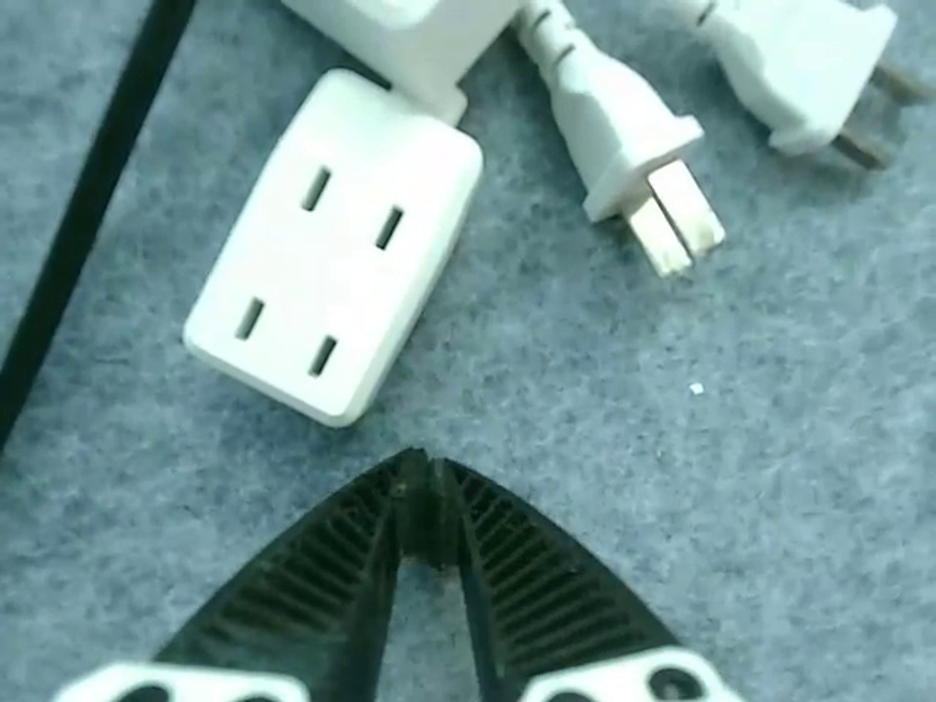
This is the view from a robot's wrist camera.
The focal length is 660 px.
Quick one: is the plug at (326, 271) under 6 centimetres wide? Return a boolean.
Answer: True
What's the overall length of the plug at (326, 271), in centimeters? Answer in a sentence.
Answer: It comes to about 5.0 centimetres.
